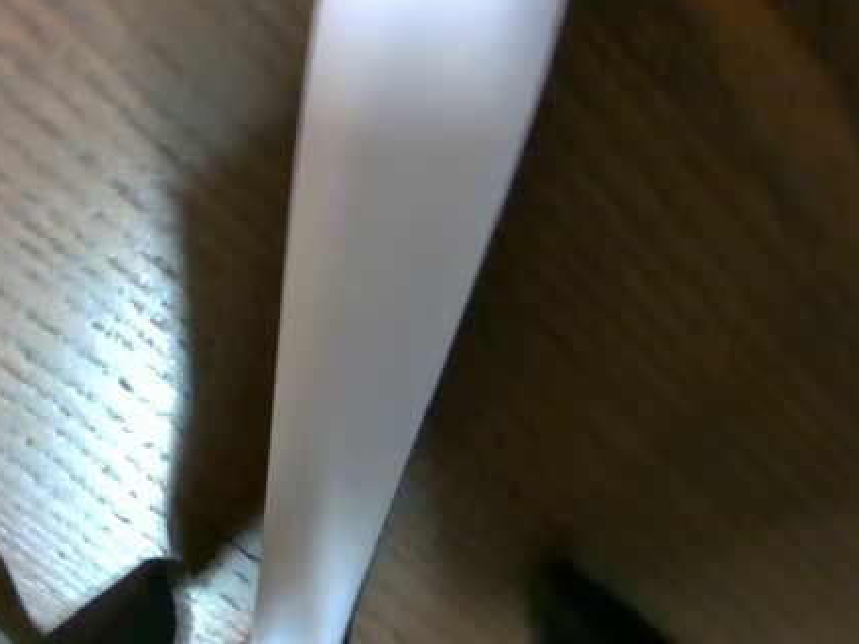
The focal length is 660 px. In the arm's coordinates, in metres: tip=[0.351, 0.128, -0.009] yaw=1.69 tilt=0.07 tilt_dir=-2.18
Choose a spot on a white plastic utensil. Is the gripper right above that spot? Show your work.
White plastic utensil: at (429, 61)
Going straight down, the gripper lands at: (343, 594)
Offset right in the image ~ 0.008 m
Offset up in the image ~ 0.070 m
Image right, in the arm's axes = (cos(yaw), sin(yaw)) = (cos(1.69), sin(1.69)) = (-0.119, 0.993)
Image up, in the arm's axes = (-sin(yaw), cos(yaw)) = (-0.993, -0.119)
Move = offset right * image right + offset up * image up = 0.008 * (-0.119, 0.993) + 0.070 * (-0.993, -0.119) = (-0.070, 0.000) m
Goal = tip + move = (0.351, 0.128) + (-0.070, 0.000) = (0.281, 0.128) m
Distance to move = sqrt((-0.070)**2 + 0.000**2) = 0.070 m
Lined up (within 0.02 m)? 0.070 >= 0.02, so no
